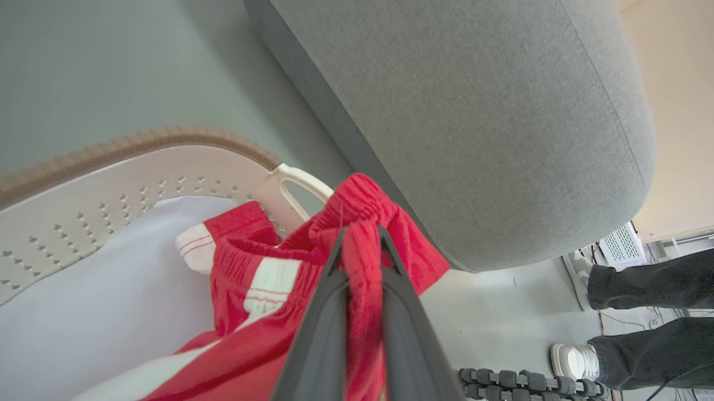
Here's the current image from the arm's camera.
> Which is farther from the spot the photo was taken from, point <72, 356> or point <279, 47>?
Point <279, 47>.
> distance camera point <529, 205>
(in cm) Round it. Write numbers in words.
Twenty-eight centimetres.
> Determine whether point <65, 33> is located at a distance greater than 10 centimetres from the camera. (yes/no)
Yes.
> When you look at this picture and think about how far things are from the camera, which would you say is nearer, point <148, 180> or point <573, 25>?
Point <148, 180>.
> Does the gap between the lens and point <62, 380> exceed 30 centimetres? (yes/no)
No.
